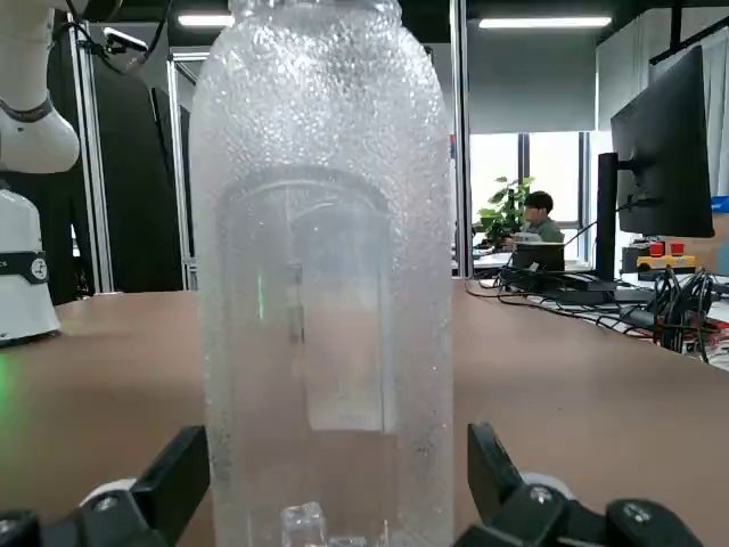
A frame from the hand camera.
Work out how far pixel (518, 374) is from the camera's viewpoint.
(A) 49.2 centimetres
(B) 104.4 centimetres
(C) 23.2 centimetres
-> A
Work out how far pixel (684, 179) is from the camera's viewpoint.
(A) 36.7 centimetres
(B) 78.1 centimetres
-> B
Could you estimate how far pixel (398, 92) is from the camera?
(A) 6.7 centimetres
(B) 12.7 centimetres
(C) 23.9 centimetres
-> B
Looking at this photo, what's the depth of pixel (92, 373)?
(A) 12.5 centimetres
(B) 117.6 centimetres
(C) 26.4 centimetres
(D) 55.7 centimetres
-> D
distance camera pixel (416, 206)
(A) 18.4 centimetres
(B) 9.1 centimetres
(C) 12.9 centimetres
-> C
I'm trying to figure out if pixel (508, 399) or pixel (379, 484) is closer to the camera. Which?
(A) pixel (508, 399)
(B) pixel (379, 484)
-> B
